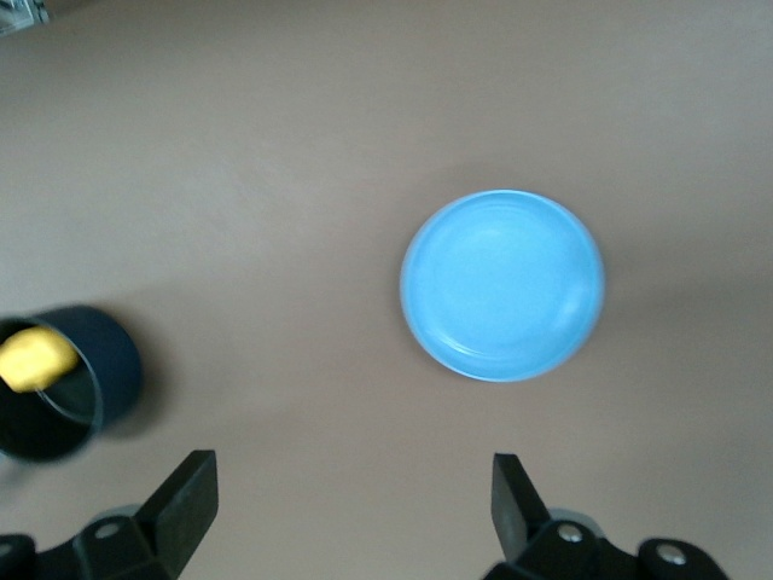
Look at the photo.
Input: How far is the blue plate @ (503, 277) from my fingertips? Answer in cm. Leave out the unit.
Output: 36.3
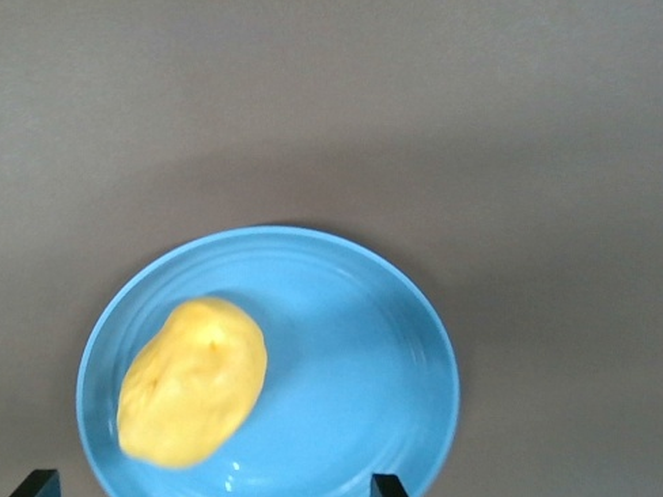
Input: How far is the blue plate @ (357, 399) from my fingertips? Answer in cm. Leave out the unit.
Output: 14.4
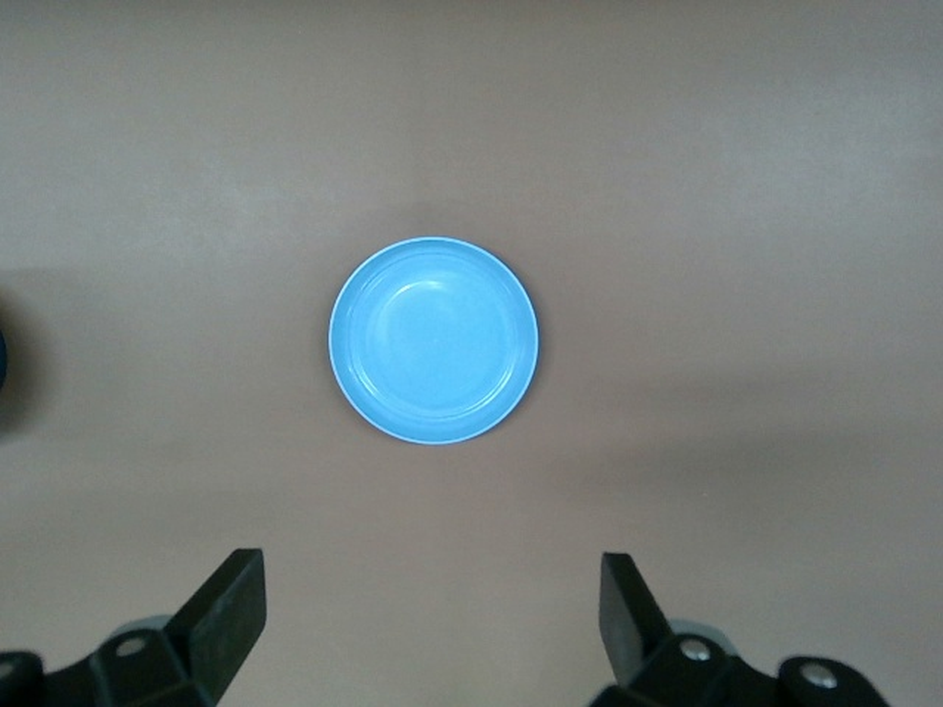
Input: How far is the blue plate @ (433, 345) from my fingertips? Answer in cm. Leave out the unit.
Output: 40.4
